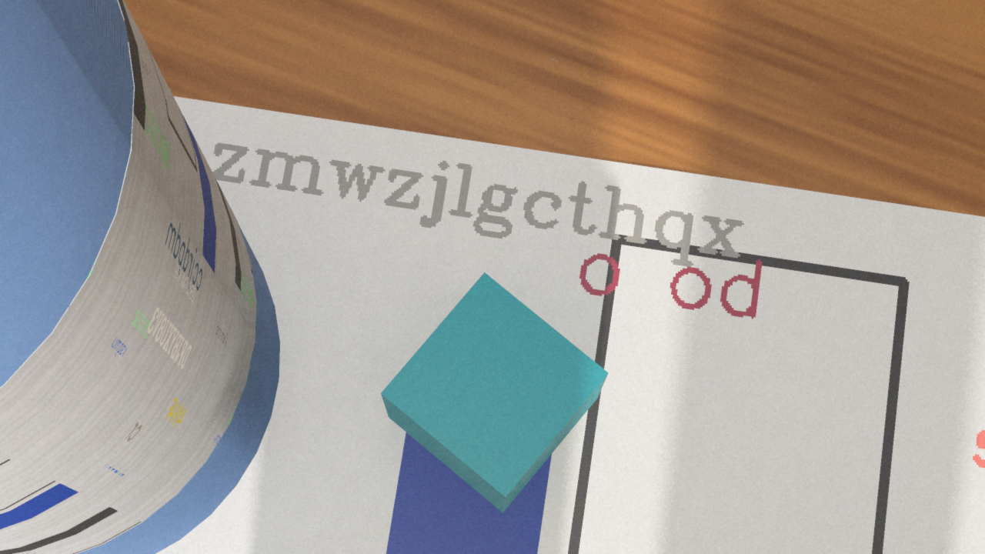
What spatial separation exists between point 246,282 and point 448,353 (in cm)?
4.3

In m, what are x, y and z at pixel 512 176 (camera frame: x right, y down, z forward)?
(0.004, -0.021, 0.359)

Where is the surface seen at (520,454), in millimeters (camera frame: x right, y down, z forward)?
(5, 32, 316)

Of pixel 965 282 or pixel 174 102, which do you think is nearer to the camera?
pixel 174 102

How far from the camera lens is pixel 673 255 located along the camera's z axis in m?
0.356

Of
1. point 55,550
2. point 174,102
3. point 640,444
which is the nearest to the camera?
point 174,102

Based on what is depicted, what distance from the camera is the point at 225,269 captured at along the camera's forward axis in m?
0.273

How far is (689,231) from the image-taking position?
0.357 m

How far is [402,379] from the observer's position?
319 millimetres

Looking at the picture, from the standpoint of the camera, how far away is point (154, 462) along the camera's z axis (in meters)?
0.273

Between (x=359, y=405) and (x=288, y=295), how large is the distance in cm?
2.7

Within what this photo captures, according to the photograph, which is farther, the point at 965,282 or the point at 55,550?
the point at 965,282

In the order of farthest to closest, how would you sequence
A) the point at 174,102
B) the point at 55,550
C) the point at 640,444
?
1. the point at 640,444
2. the point at 55,550
3. the point at 174,102

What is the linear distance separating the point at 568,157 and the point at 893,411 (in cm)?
8.4

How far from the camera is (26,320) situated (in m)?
0.184

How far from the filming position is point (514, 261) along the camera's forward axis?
13.98 inches

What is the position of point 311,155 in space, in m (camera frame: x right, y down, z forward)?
(-0.038, -0.025, 0.360)

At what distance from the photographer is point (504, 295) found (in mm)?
323

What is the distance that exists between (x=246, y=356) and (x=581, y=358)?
0.203 feet

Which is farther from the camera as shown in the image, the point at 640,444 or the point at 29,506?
the point at 640,444

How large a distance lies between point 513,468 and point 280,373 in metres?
0.060

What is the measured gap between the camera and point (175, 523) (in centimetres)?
32.4

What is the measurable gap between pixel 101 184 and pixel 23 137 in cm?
2.8
